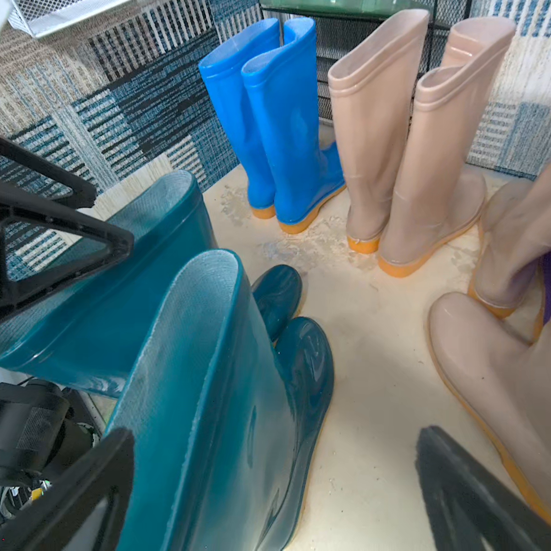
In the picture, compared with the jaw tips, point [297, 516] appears lower.
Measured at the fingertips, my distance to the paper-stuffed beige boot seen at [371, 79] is 0.355 metres.
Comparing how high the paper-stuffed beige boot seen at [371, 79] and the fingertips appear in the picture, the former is higher.
